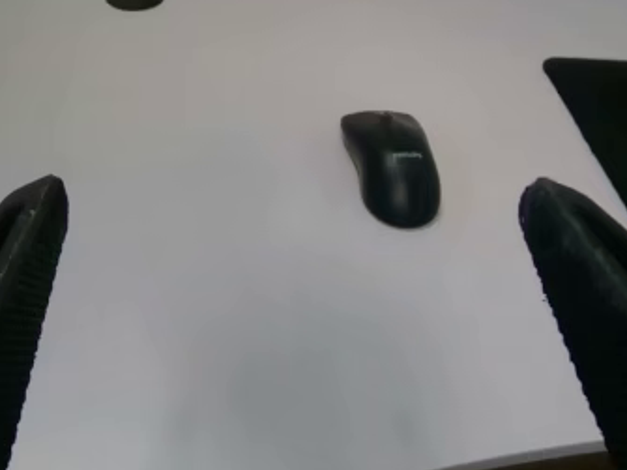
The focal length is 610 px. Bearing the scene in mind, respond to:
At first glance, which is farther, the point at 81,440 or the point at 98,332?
the point at 98,332

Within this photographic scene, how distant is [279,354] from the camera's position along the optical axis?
1.124 ft

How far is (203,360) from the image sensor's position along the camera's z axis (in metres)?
0.332

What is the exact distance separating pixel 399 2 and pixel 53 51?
0.363m

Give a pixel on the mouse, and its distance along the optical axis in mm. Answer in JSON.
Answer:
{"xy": [392, 165], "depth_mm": 420}

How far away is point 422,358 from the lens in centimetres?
35.5

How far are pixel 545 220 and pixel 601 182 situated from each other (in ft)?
1.315

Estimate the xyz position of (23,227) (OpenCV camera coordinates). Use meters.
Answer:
(-0.053, -0.001, 0.105)

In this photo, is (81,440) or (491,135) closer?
(81,440)

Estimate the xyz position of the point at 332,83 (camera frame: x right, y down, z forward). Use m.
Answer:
(0.015, -0.134, 0.536)

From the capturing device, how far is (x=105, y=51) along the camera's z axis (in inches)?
20.90

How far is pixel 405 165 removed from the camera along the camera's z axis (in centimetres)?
41.8

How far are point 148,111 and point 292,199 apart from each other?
0.486ft

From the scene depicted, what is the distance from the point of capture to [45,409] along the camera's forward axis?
0.300 m

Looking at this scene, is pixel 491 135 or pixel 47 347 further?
pixel 491 135

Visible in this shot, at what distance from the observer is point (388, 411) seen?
1.079 ft

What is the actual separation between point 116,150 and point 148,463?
240 millimetres

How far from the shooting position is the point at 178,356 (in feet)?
1.089
